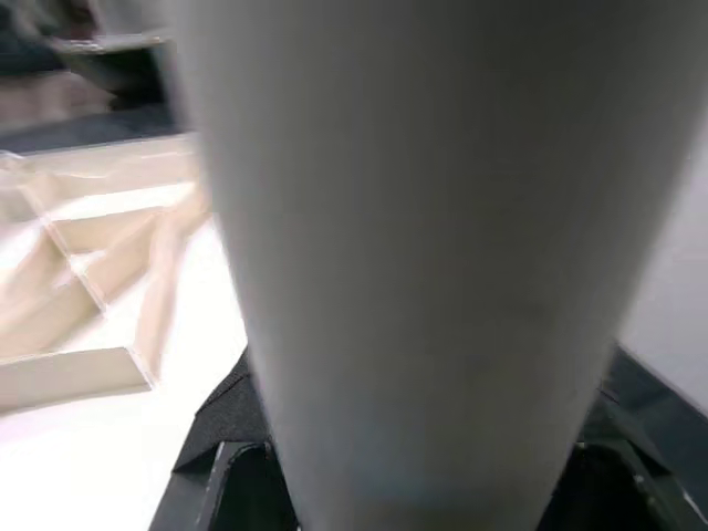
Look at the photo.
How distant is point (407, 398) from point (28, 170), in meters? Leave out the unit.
0.486

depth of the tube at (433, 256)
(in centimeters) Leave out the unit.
5.0

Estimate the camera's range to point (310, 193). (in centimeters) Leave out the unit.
5.0

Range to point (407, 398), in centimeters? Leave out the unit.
6.1

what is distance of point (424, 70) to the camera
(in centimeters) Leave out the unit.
4.5

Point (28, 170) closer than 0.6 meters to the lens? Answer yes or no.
yes

